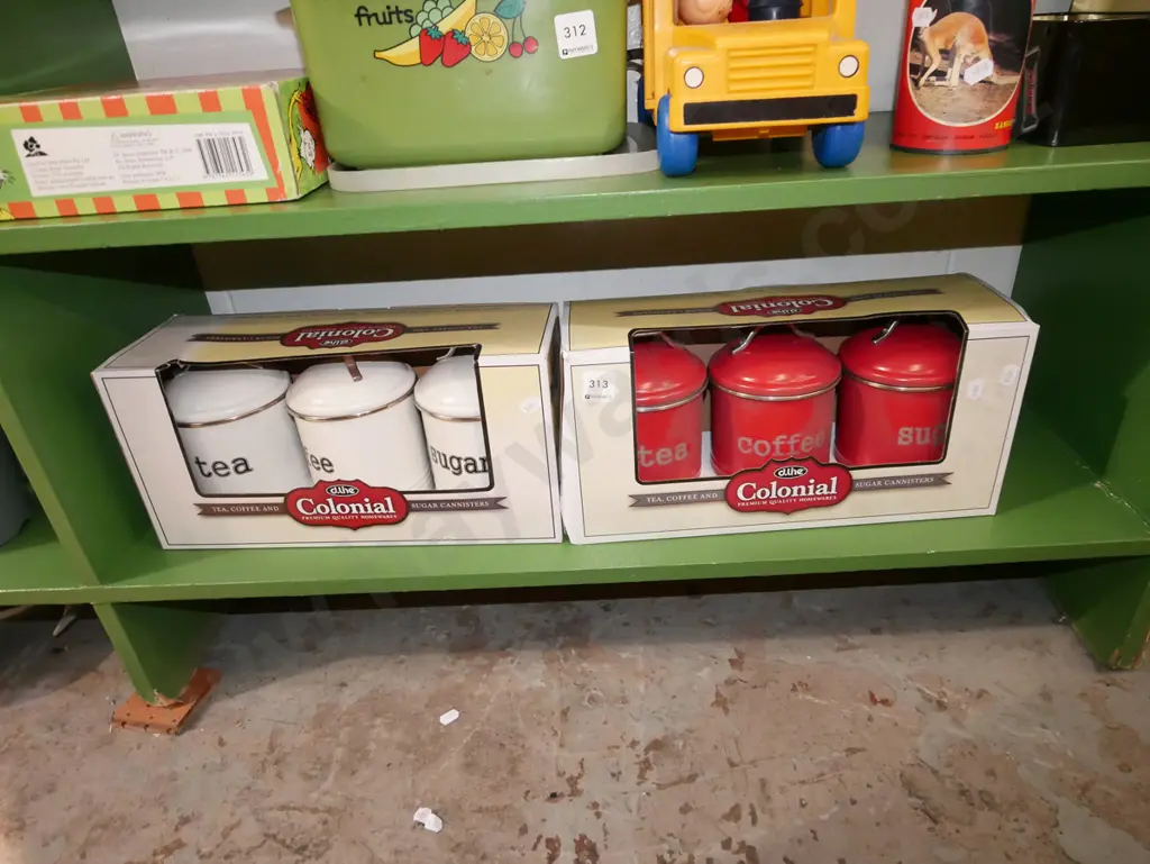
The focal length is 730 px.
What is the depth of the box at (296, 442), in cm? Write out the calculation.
Endpoints: (105, 413), (560, 404)
Actual size ~ 40.9 cm
Size in the image = sqrt((560 - 105)**2 + (413 - 404)**2) = 455 px
Distance = focal length * actual size / size in the image = 730 * 40.9 / 455 = 65.6 cm
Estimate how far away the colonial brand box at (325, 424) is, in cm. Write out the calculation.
Endpoints: (102, 407), (560, 399)
Actual size ~ 41.1 cm
Size in the image = sqrt((560 - 102)**2 + (407 - 399)**2) = 458 px
Distance = focal length * actual size / size in the image = 730 * 41.1 / 458 = 65.5 cm
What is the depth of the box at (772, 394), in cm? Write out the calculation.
Endpoints: (561, 418), (1027, 385)
Actual size ~ 41.0 cm
Size in the image = sqrt((1027 - 561)**2 + (418 - 385)**2) = 467 px
Distance = focal length * actual size / size in the image = 730 * 41.0 / 467 = 64.1 cm
